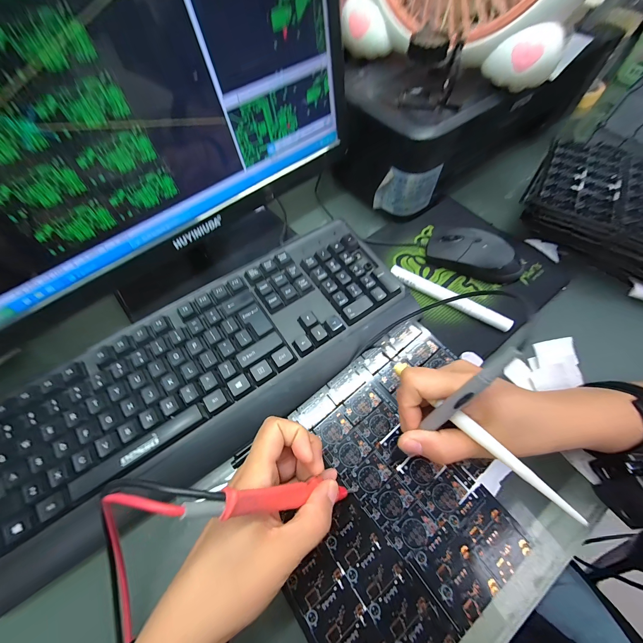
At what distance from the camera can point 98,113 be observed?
0.674ft

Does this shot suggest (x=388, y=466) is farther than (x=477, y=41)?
No

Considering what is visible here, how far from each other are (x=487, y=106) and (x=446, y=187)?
111 millimetres

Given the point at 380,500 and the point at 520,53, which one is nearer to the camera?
the point at 380,500

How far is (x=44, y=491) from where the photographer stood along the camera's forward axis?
0.226 metres

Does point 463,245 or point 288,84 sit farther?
point 463,245

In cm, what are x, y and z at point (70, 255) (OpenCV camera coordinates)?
(-22.0, -5.7, 24.7)

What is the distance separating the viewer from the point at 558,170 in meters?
0.346

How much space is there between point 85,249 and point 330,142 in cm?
28.6

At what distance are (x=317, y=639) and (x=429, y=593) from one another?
0.274 ft

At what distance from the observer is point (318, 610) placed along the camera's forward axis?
19.9 centimetres

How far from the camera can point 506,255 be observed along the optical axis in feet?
1.089

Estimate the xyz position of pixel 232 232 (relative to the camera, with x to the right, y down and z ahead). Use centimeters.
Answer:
(-12.6, -12.5, 39.8)

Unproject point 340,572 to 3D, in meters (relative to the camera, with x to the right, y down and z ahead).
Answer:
(0.014, 0.187, 0.209)

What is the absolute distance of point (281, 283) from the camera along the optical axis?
310 mm

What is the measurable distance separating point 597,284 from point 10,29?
56.6 centimetres

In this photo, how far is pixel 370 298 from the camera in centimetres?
30.8

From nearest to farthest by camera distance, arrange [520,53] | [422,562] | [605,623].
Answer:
[422,562] < [520,53] < [605,623]

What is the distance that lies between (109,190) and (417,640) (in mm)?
407

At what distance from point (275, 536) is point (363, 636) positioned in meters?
0.109

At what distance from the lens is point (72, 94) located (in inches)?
7.57

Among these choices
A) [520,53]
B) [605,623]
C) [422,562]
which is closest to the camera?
[422,562]

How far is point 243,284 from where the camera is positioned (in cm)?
30.8
